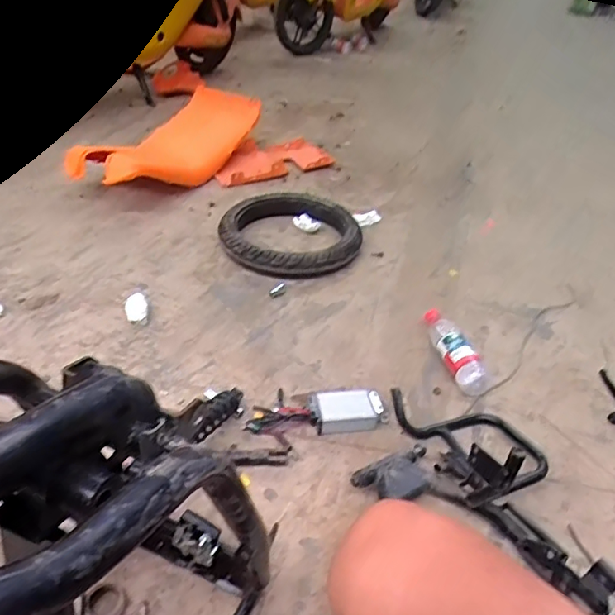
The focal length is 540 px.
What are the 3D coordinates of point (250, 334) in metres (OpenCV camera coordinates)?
(-0.118, 0.056, 1.118)

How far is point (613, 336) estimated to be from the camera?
43.99 inches

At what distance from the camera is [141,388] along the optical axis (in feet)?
1.43

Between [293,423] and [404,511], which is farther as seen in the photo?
[293,423]

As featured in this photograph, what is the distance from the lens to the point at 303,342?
108.8 cm

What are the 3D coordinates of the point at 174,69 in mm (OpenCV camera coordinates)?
(-524, -939, 2118)

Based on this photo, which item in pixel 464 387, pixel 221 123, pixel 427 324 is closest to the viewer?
pixel 464 387

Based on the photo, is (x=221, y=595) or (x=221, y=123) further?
(x=221, y=123)

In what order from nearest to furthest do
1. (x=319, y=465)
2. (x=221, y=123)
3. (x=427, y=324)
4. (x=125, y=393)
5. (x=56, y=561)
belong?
(x=56, y=561) < (x=125, y=393) < (x=319, y=465) < (x=427, y=324) < (x=221, y=123)

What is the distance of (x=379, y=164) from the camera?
1.74 metres

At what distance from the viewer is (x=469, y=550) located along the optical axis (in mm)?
326

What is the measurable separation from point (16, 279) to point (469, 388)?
0.98 meters

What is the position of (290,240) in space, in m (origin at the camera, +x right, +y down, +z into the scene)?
(-0.043, -0.172, 1.366)

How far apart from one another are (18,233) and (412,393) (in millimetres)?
1043

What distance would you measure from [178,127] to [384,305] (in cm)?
94.2

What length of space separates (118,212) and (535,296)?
41.22 inches

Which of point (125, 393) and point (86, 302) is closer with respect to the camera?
point (125, 393)

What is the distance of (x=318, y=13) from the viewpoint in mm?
2392

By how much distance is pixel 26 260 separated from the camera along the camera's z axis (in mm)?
1240

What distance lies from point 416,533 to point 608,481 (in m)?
0.74

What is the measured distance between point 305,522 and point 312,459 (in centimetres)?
11.1

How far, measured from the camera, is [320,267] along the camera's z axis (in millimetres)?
1244

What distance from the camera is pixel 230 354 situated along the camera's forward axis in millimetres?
1074
